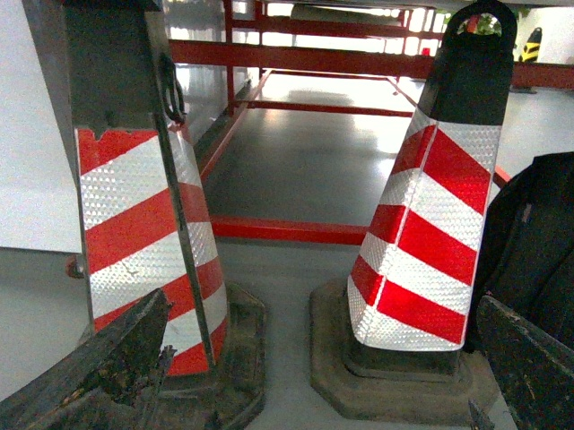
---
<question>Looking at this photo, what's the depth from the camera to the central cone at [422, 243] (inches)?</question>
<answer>about 22.9 inches</answer>
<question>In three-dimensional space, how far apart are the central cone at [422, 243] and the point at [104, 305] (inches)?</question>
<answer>about 19.7 inches</answer>
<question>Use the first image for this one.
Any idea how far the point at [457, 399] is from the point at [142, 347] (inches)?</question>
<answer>about 29.5 inches</answer>
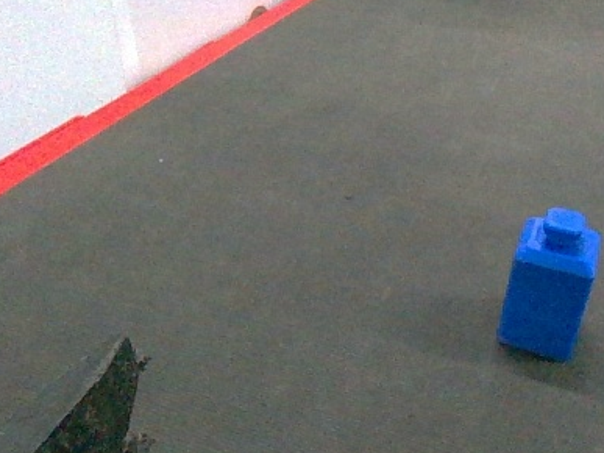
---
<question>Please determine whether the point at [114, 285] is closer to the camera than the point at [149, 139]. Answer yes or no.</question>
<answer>yes</answer>
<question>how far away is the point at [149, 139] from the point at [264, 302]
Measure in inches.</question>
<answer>about 11.0 inches</answer>
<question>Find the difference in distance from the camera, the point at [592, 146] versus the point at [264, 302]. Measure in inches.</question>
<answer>about 7.2 inches</answer>
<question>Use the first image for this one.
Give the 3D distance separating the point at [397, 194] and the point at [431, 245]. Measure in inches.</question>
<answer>about 3.9 inches</answer>
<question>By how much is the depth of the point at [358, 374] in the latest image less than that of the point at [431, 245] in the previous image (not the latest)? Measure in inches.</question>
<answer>7.8 inches</answer>
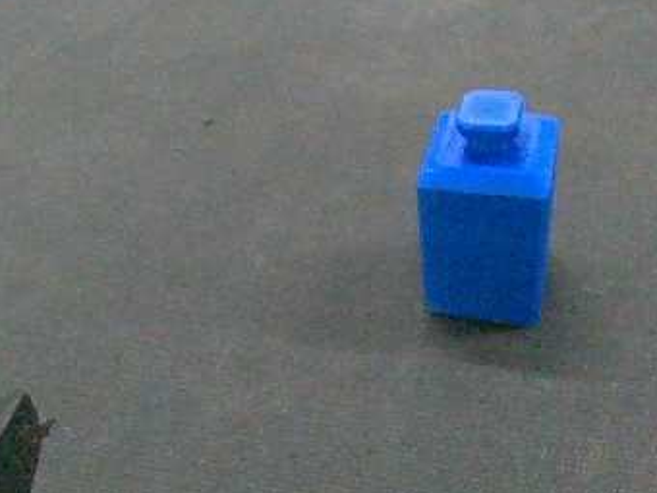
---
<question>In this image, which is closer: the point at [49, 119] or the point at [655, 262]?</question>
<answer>the point at [655, 262]</answer>
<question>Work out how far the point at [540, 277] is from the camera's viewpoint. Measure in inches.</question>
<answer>about 11.8 inches</answer>
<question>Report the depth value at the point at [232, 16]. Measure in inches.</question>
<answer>about 22.1 inches</answer>
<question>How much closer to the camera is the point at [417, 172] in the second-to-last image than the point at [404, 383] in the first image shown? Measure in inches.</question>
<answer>4.3 inches</answer>
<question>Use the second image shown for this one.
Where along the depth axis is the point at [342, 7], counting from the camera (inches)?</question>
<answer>about 40.5 inches</answer>
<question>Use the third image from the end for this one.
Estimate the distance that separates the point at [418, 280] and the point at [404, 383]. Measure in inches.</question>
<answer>about 8.9 inches</answer>
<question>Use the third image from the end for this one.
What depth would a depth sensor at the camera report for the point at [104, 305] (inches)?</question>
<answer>about 21.2 inches</answer>
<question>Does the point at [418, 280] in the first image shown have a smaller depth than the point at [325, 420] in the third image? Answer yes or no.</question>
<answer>no</answer>
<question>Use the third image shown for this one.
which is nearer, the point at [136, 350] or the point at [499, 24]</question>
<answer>the point at [136, 350]</answer>
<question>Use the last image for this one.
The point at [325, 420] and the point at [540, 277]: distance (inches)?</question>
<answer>about 3.9 inches</answer>
